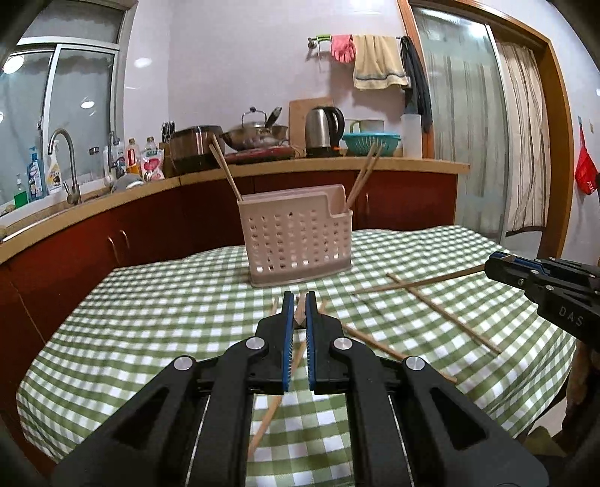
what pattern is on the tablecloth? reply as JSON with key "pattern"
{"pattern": "checked"}
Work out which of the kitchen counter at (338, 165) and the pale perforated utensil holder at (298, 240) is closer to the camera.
the pale perforated utensil holder
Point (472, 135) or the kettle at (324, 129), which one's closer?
the kettle at (324, 129)
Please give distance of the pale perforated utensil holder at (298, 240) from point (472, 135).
1.600 m
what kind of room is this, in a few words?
a home kitchen
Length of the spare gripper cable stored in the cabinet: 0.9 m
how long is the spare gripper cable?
The spare gripper cable is 0.9 m long.
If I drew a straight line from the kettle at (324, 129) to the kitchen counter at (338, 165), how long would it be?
0.275 m
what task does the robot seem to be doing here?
It seems to be picking up loose chopsticks and putting them in the holder.
